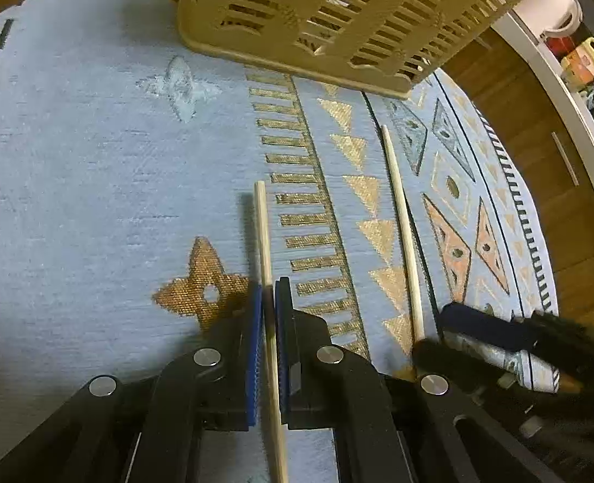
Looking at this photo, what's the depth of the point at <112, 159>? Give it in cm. Looks like 12.0 cm.
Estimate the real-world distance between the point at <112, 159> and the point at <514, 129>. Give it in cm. Somewhere around 92.6 cm.
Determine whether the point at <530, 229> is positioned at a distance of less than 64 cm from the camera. Yes.
